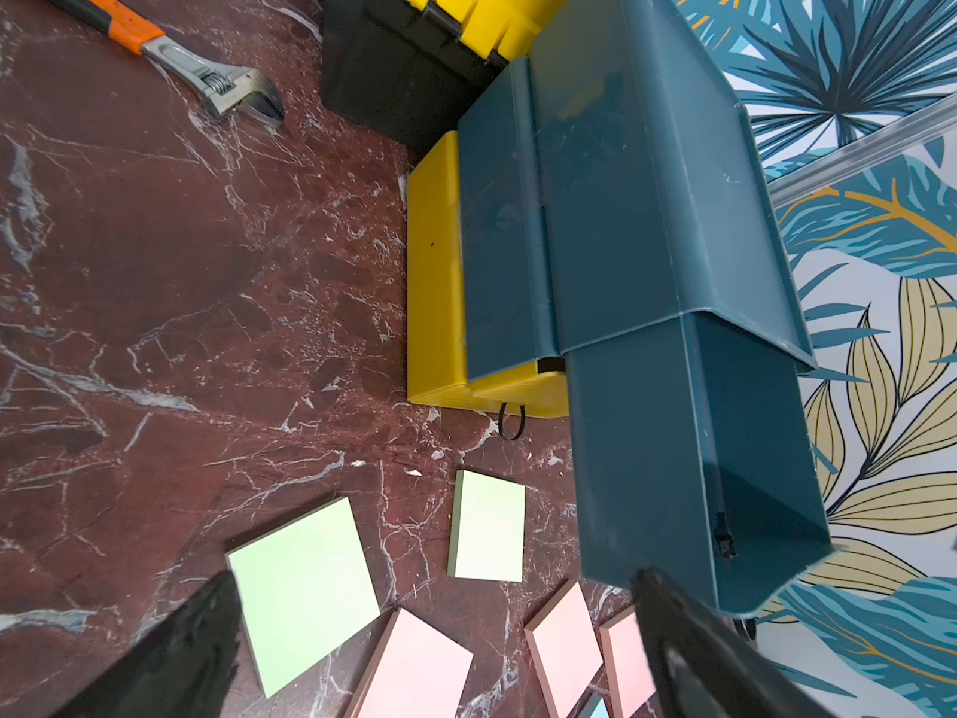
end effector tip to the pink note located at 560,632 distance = 350 millimetres
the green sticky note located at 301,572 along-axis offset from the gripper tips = 104 millimetres
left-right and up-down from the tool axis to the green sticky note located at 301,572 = left 84 millimetres; down 135 millimetres
